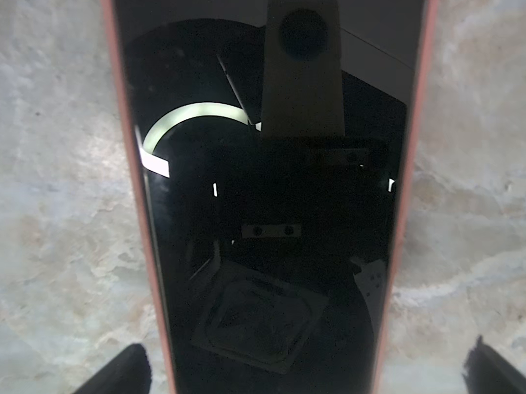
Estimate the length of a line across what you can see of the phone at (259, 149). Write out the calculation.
True span ≈ 8.2 cm
Opposite edges: (126, 149), (413, 151)
Span in the image = √((413 - 126)² + (151 - 149)²) = 287 px
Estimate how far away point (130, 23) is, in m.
0.082
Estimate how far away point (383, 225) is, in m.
0.102
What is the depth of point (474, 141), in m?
0.097
